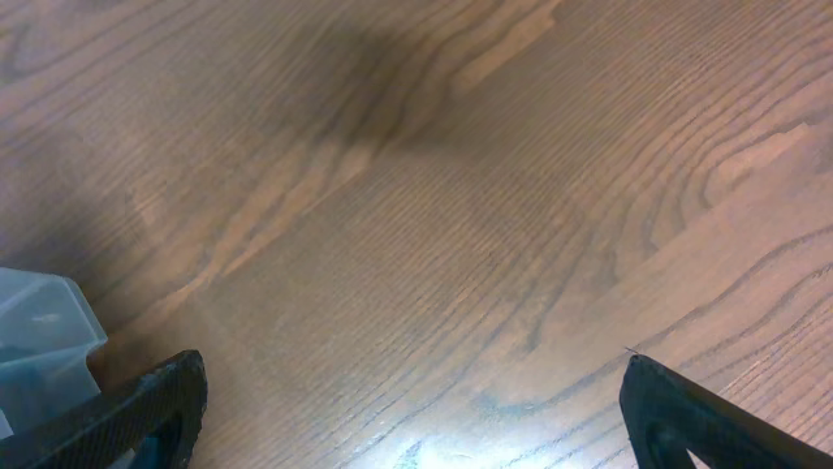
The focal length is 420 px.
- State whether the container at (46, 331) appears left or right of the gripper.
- left
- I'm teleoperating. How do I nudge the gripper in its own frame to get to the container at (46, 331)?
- left by 27.6 centimeters, down by 12.7 centimeters, forward by 18.1 centimeters
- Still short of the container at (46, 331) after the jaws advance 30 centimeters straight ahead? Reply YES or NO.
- NO
